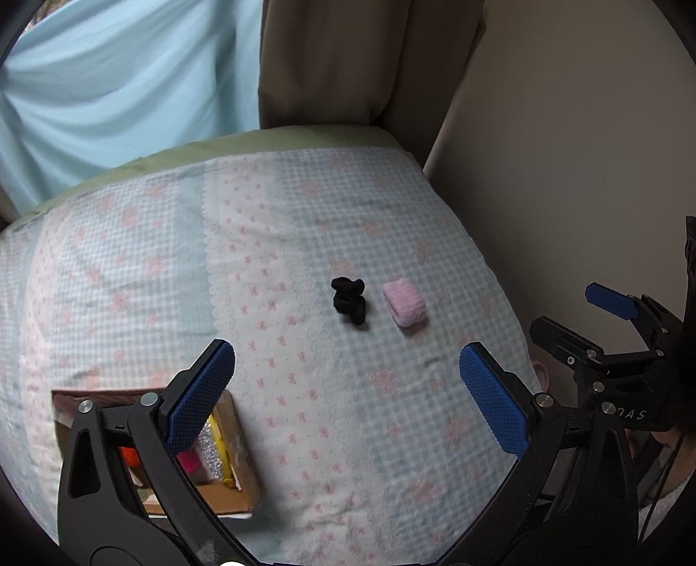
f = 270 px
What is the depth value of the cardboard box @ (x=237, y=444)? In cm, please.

26.3

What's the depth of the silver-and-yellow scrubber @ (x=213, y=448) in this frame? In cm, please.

22.9

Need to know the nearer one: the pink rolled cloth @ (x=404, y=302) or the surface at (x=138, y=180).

pink rolled cloth @ (x=404, y=302)

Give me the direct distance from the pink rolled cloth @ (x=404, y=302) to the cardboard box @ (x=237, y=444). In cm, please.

32.6

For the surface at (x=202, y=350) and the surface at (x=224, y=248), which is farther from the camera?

surface at (x=224, y=248)

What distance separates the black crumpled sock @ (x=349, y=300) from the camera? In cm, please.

41.6

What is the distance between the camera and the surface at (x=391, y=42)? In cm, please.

50.3

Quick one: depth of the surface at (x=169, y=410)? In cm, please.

6.2

